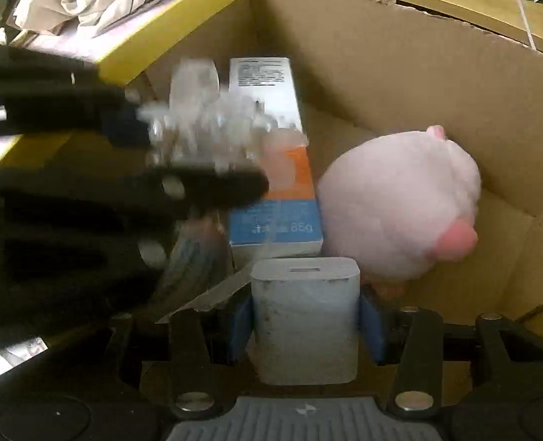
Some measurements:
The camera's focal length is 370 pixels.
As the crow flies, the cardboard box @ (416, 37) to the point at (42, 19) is 0.50 m.
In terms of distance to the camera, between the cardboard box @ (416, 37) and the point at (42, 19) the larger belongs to the point at (42, 19).
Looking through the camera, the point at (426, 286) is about 0.20 m away.
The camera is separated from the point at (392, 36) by 0.18 m.
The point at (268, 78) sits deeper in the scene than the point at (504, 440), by 0.18 m.
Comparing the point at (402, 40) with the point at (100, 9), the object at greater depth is the point at (100, 9).
